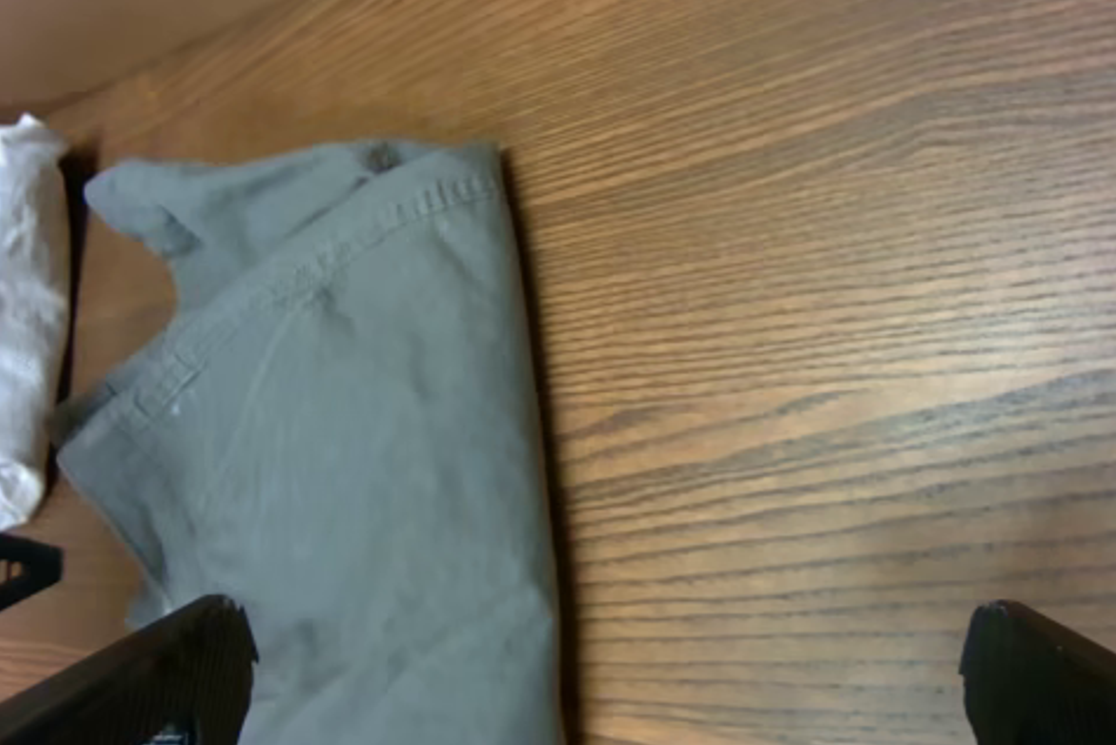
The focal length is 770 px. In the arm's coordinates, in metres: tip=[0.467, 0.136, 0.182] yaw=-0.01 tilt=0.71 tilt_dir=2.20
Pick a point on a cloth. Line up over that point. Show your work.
Cloth: pixel (301, 450)
Going straight down, the gripper lands at: (859, 521)
Gap right in the picture ≈ -0.232 m
Gap up in the picture ≈ 0.023 m
Picture right, in the arm's axes = (cos(yaw), sin(yaw)) = (cos(-0.01), sin(-0.01)) = (1.000, -0.010)
Picture up, in the arm's axes = (-sin(yaw), cos(yaw)) = (0.010, 1.000)
Move = gap right * picture right + gap up * picture up = -0.232 * (1.000, -0.010) + 0.023 * (0.010, 1.000) = (-0.232, 0.025) m
New position = tip + move = (0.467, 0.136) + (-0.232, 0.025) = (0.235, 0.161) m
Length of the move = sqrt((-0.232)^2 + 0.025^2) = 0.233 m
Lined up to begin with (within 0.02 m)? 0.233 >= 0.02, so no
